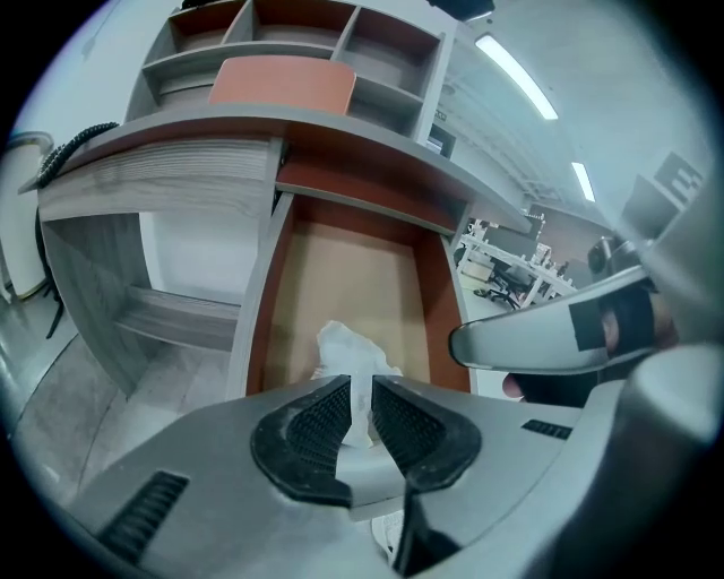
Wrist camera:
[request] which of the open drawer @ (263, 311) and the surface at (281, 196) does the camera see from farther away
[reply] the surface at (281, 196)
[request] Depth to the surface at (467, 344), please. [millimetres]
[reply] 78 mm
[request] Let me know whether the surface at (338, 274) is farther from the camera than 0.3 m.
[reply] no
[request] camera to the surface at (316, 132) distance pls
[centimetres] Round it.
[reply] 10 cm
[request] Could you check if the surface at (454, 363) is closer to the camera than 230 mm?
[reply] yes
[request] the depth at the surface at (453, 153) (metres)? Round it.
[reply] 2.61 m
